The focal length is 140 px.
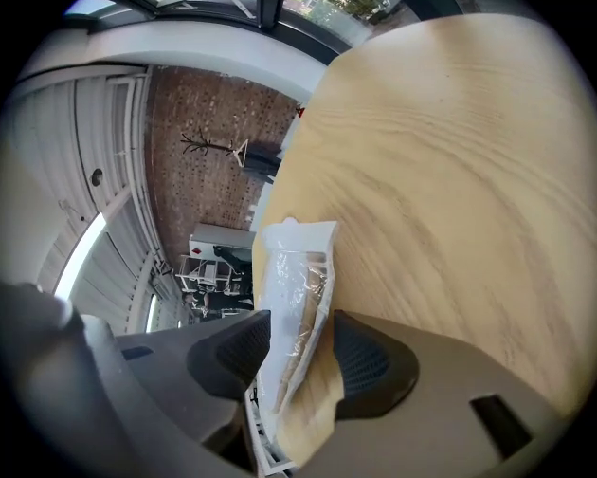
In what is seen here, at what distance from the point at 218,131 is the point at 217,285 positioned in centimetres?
377.3

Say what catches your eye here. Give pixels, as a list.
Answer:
- tan footwear (306,305)
- plastic bag (290,246)

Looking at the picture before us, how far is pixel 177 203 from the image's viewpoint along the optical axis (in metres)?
2.293

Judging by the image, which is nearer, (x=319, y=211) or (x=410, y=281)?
(x=410, y=281)

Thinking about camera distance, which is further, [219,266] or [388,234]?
[219,266]

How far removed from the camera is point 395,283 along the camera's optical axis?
7.3 cm

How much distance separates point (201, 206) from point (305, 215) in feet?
10.046

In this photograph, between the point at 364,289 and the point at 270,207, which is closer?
the point at 364,289

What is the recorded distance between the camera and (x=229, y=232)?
2923mm

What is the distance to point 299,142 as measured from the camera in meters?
0.250

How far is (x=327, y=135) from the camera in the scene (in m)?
0.166

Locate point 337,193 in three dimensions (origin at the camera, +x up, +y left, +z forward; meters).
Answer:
(0.044, -0.038, 0.133)

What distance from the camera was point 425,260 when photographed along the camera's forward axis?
60mm

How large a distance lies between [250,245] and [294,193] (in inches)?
114.36

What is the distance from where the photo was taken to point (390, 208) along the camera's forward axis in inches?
3.26

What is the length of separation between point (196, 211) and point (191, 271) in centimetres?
193.7

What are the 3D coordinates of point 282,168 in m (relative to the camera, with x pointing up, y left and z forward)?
(0.167, 0.037, 0.318)

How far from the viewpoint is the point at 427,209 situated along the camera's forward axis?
2.44 inches
